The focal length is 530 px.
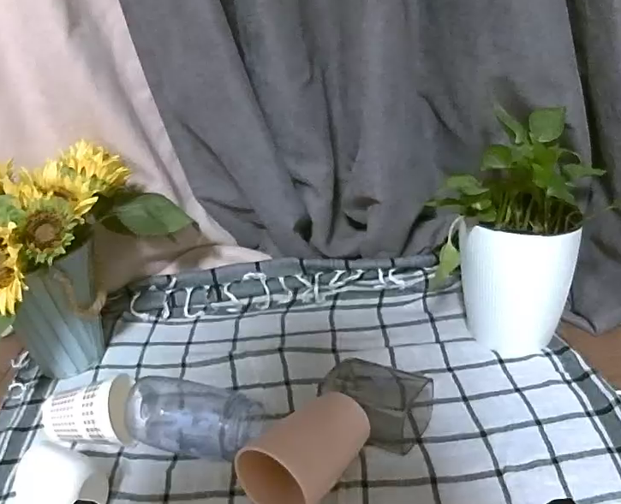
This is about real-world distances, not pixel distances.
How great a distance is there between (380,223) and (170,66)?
1.087ft

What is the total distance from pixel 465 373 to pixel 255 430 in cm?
23.3

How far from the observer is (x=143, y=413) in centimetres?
47.8

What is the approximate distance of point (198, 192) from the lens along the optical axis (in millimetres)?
741

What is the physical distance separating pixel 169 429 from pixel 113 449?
0.070 m

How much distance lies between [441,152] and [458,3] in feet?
0.679

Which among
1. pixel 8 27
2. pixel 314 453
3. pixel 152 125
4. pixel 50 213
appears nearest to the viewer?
pixel 314 453

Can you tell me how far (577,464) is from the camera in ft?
1.300

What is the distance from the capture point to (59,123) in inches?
24.46

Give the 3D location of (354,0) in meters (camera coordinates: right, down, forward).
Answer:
(0.047, -0.289, 0.551)

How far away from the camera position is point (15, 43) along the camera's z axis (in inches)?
22.25

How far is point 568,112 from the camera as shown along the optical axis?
0.547m

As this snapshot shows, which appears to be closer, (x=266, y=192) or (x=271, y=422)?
(x=271, y=422)

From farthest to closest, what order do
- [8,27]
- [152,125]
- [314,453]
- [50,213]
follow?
[152,125], [8,27], [50,213], [314,453]

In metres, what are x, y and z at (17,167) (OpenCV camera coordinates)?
(-0.386, -0.129, 0.625)

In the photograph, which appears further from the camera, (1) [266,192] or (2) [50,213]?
(1) [266,192]

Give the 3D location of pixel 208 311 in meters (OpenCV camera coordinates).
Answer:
(-0.139, 0.078, 0.709)

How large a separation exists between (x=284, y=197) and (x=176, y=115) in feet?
0.620

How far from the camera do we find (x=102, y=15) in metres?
0.612

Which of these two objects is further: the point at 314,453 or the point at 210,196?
the point at 210,196

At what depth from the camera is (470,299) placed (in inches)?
22.58

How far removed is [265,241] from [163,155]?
0.191m

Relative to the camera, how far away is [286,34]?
0.582 metres
